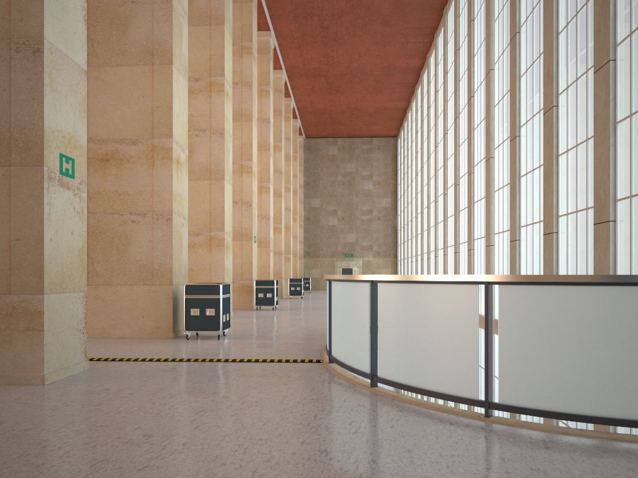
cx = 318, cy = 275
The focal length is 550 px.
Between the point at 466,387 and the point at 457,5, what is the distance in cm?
2698

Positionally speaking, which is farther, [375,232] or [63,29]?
[375,232]

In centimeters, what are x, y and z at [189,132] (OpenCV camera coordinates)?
(-522, -572, 2214)

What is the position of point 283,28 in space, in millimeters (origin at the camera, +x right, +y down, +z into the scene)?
(-2259, -15575, 34759)

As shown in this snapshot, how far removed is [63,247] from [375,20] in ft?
96.9

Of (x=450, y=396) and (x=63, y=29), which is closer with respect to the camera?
(x=450, y=396)

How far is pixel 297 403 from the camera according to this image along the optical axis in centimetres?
757

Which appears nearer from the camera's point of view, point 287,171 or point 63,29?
point 63,29

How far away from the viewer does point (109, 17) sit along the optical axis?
15565mm

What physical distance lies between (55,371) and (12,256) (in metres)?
2.00

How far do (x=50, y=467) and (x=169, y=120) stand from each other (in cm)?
1218

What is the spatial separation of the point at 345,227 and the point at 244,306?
35288 millimetres

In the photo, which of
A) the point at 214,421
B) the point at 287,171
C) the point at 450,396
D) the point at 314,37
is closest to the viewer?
the point at 214,421

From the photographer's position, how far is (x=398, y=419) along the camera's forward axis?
6721mm

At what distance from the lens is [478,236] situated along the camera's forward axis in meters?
24.6

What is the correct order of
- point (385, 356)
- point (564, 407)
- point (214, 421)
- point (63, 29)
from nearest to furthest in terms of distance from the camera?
point (564, 407) → point (214, 421) → point (385, 356) → point (63, 29)

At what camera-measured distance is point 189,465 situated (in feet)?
16.8

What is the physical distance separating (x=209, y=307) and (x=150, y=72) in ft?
22.4

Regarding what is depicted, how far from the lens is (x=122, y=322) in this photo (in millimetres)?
15520

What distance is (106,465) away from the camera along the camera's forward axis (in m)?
5.11

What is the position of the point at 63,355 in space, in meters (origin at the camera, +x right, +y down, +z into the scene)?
(-4.39, 1.38, 9.46)

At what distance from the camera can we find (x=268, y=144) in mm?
35228

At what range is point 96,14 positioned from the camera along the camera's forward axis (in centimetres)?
1558
